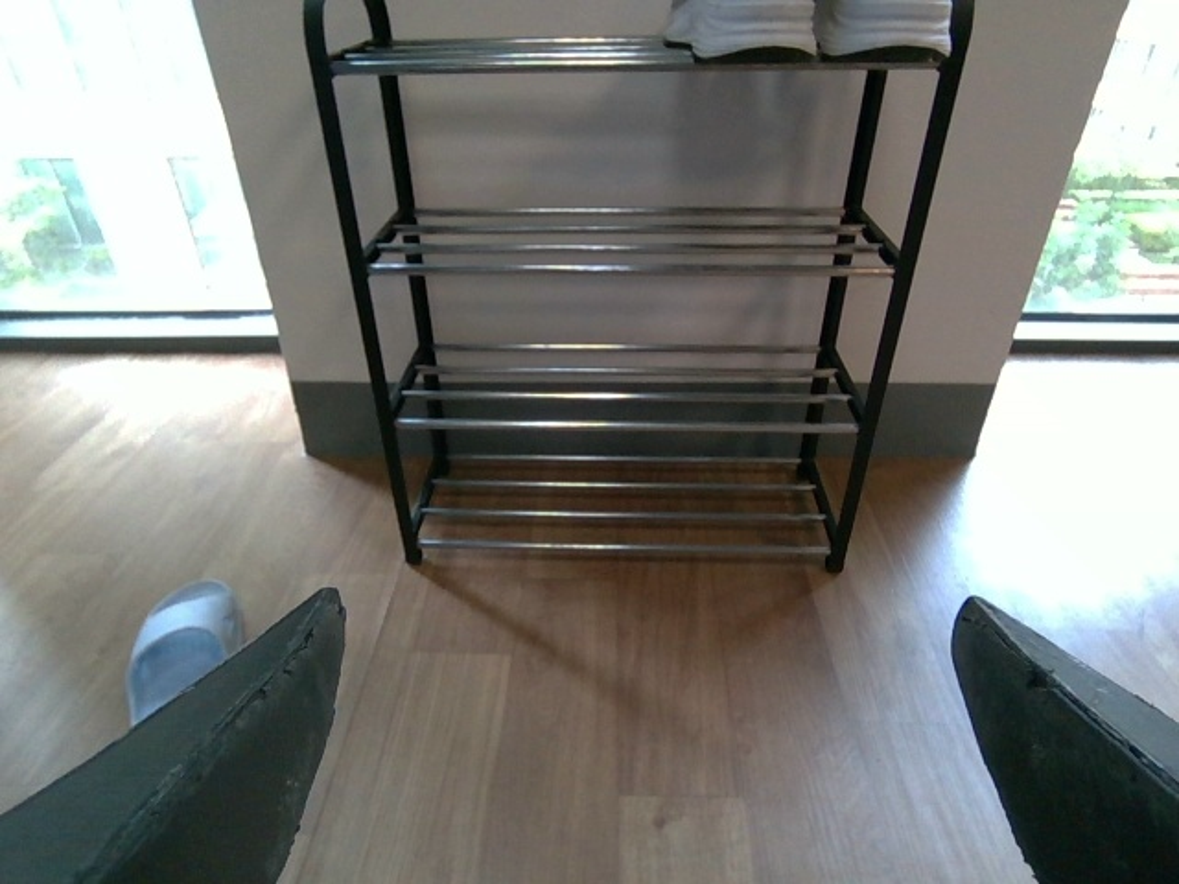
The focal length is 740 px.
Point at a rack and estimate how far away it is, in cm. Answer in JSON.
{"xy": [603, 483], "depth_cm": 97.8}
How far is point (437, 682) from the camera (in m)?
0.721
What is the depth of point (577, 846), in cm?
59.1
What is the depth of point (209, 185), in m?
1.327
